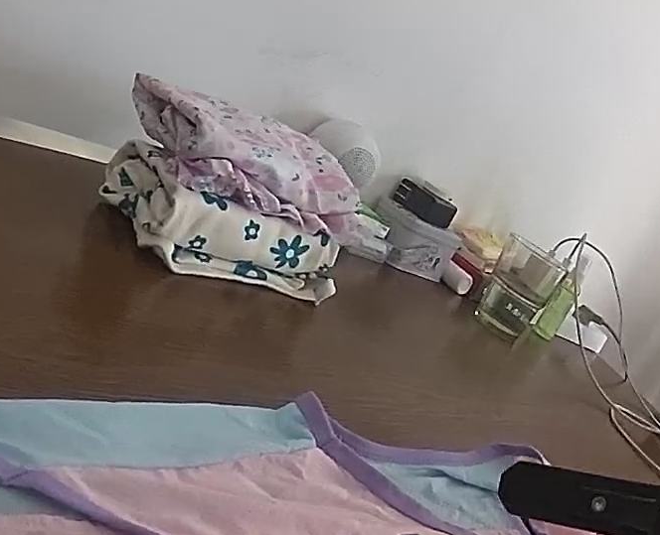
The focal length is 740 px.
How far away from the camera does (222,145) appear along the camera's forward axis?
0.52m

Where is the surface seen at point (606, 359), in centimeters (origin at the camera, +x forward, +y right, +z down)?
(112.2, 44.8, 13.1)

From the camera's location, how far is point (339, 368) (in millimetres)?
521

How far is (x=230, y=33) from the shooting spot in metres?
0.72

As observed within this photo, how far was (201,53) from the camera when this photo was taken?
715mm

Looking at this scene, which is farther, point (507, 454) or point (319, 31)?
point (319, 31)

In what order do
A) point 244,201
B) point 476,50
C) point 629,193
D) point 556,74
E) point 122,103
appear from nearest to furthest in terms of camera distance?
point 244,201
point 122,103
point 476,50
point 556,74
point 629,193

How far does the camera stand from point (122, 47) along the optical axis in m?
0.67

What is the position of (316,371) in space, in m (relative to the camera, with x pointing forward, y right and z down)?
(0.495, -0.009, 0.070)

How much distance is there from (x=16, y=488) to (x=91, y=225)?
311 millimetres

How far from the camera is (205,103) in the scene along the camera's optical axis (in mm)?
578

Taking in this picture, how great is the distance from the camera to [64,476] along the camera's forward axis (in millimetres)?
261

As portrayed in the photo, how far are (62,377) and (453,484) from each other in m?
0.25

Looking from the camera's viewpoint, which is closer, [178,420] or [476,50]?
[178,420]

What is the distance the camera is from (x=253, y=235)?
561mm

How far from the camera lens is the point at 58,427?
287 millimetres

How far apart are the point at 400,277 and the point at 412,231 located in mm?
65

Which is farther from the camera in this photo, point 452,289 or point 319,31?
point 452,289

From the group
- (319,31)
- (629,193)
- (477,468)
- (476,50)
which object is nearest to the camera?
(477,468)

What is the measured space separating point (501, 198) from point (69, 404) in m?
0.85

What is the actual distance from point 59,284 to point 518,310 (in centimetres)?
59.0

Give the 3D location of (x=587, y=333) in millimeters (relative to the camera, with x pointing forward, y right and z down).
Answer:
(1105, 406, 89)

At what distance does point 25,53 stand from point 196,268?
0.28m
